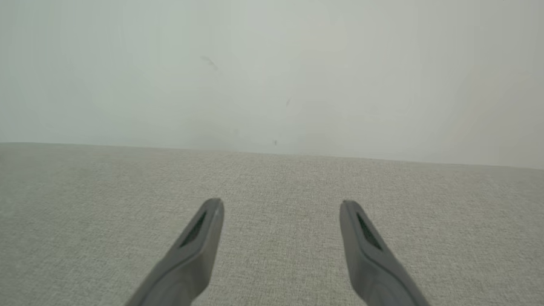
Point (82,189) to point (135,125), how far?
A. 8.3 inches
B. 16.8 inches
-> B.
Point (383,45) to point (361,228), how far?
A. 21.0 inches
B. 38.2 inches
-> A.
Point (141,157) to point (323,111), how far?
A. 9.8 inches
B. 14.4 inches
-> B.
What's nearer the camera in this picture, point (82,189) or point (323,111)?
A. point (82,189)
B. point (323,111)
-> A.
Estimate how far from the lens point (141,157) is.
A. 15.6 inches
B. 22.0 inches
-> A.
